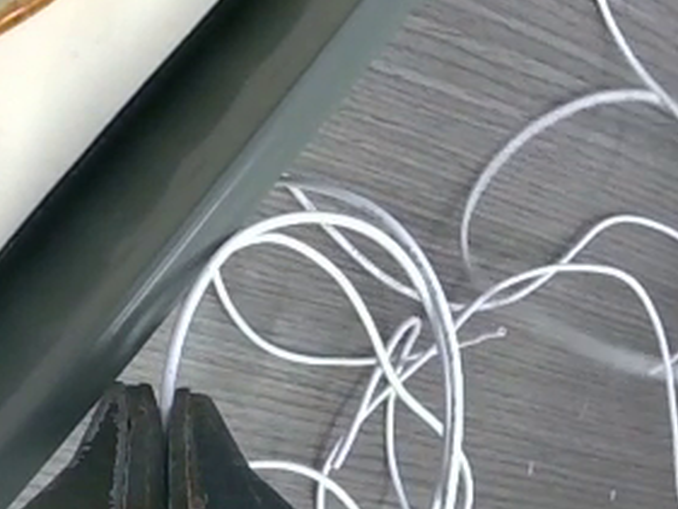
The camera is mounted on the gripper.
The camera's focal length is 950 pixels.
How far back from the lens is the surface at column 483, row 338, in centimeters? The surface at column 483, row 338 sits about 25.8 cm away.
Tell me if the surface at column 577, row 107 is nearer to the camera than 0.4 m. Yes
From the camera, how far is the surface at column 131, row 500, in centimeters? The depth is 9.2 cm.
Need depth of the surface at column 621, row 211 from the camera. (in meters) I'd estimate 0.274 m.
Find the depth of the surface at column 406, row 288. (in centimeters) Approximately 24.2 cm.
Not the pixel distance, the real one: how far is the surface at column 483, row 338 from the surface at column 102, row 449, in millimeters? It comes to 165 mm.
